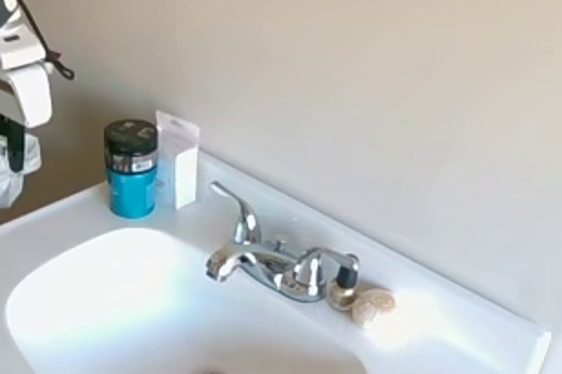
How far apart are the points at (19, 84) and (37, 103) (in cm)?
3.4
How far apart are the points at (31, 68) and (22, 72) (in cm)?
1.5
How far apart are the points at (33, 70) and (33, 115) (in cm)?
5.8
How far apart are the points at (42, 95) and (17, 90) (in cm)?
3.6
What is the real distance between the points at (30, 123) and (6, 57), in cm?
8.7
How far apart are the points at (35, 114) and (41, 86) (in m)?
0.036
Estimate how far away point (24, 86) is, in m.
0.905
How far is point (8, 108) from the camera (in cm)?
95.1
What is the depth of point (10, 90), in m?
0.933
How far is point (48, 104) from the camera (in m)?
0.933
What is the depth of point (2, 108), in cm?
96.4
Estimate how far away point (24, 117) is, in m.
0.920
